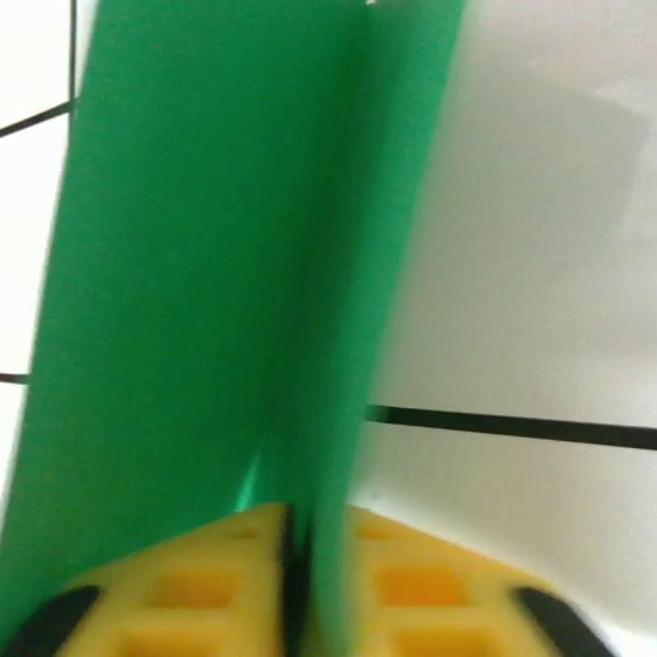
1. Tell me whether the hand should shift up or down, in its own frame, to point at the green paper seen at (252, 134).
The gripper should go up.
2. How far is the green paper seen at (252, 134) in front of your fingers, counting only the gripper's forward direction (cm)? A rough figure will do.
Something like 7 cm.
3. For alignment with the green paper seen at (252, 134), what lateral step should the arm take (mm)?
From here, 13 mm left.
